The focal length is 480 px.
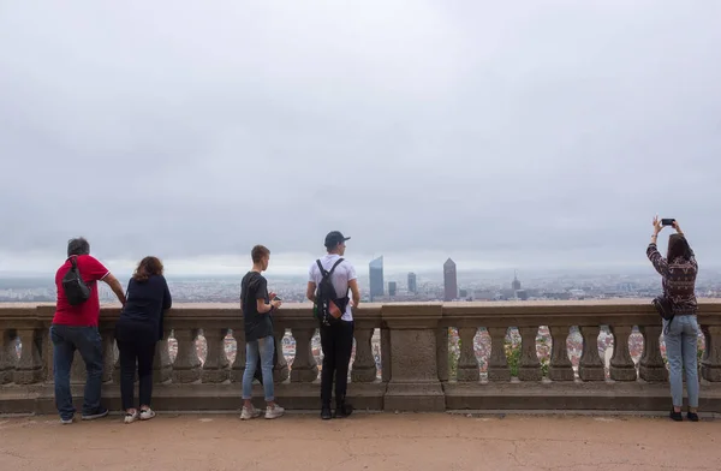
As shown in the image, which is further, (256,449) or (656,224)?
(656,224)

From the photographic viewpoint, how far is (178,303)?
5.82 metres

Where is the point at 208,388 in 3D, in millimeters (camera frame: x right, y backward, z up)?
(-1712, -5352, -1726)

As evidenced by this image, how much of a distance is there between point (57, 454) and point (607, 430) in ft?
16.4

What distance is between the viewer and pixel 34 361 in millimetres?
5586

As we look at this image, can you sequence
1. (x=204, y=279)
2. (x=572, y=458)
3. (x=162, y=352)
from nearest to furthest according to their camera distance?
(x=572, y=458), (x=162, y=352), (x=204, y=279)

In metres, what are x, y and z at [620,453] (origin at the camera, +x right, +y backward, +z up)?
(2.16, -3.95, -1.81)

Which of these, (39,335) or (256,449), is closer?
(256,449)

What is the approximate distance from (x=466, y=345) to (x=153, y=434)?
3.34m

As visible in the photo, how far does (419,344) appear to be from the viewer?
5176 mm

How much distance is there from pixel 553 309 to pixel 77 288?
16.3ft

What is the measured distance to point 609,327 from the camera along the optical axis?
16.8ft

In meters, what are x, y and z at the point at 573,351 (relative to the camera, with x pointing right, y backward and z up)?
(2.60, -5.79, -1.41)

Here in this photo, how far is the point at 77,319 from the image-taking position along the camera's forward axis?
500 centimetres

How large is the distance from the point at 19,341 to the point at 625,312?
7.02 meters

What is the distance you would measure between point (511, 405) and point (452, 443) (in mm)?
1129

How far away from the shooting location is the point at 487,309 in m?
5.17

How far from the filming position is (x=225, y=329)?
5.41m

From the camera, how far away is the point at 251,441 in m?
4.37

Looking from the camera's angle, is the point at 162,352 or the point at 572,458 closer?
the point at 572,458

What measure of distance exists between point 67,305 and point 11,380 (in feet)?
5.13

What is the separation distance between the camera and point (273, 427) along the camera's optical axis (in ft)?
15.6

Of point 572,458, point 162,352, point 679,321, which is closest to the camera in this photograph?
point 572,458
